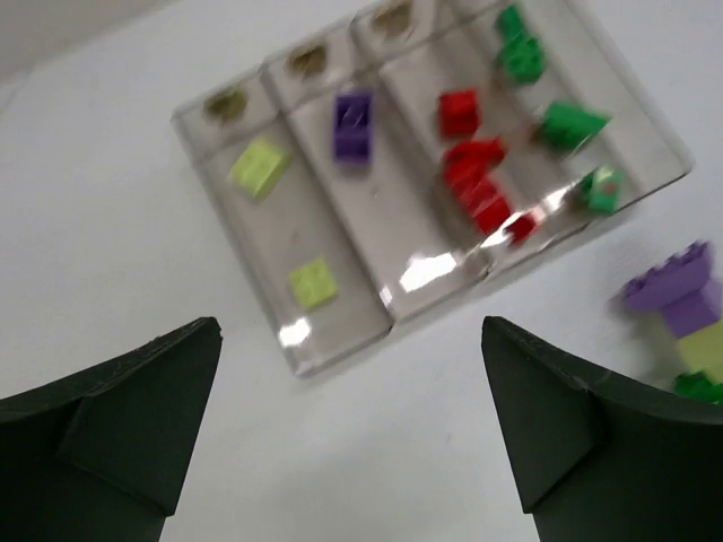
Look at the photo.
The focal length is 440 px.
The straight-line distance between the gripper tips and the green lego at (x=568, y=127) is 29.3 cm.
Measured against the claw, the yellow-green lego at (x=312, y=282) lies left.
From the fingertips, the distance to the pale yellow-green brick at (x=702, y=347) comes to 27.3 cm.
The forward distance from the fingertips along the tool axis to the yellow-green lego at (x=312, y=282) is 14.0 cm.
